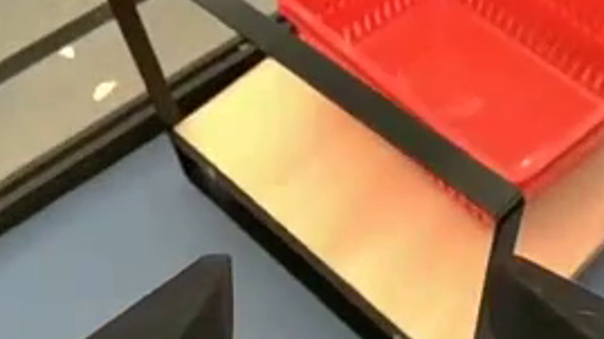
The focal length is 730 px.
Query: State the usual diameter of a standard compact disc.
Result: A standard compact disc is 12 centimetres across.
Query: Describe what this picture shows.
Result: A tan, wood-like panel in a black frame sits above a blue-grey surface, with a red plastic basket behind it and dark gripper fingers at the bottom edge.
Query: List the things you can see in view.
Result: Red plastic basket, tan panel, black frame, blue-grey surface, dark gripper fingers
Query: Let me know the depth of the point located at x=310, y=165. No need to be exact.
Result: 360 mm
